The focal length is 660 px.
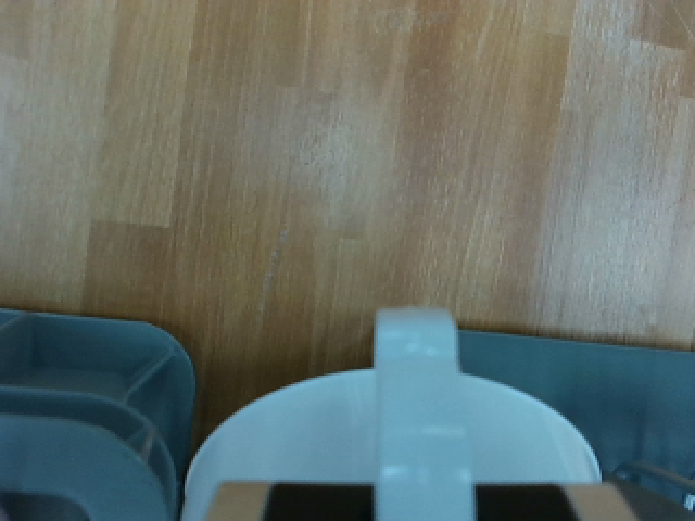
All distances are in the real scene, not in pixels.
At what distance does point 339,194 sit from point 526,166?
7.8 centimetres

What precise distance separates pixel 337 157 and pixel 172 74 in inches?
2.64

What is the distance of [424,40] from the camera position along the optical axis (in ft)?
0.853

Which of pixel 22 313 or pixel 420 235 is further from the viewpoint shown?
pixel 420 235

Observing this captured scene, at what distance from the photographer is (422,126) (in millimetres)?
263

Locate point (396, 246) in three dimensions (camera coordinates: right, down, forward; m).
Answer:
(0.015, -0.005, 0.265)

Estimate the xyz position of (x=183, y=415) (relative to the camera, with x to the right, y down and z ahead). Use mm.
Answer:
(-63, 57, 241)

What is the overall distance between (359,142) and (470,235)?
2.32 inches

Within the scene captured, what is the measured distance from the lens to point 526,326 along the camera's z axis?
27.8 cm

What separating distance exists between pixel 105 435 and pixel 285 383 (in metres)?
0.130

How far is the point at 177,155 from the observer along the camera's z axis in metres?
0.246

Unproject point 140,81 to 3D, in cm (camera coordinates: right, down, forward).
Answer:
(-7.9, -6.4, 24.1)

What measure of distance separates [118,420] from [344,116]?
148 millimetres

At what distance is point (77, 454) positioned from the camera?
0.133 meters

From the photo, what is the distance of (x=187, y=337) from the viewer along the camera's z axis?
0.252m

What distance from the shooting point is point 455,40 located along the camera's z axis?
0.262 meters

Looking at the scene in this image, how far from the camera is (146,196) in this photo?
0.803 feet

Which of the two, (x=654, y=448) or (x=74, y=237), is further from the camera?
(x=654, y=448)

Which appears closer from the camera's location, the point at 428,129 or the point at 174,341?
the point at 174,341

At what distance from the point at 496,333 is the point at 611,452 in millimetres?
69

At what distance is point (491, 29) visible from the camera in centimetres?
26.5
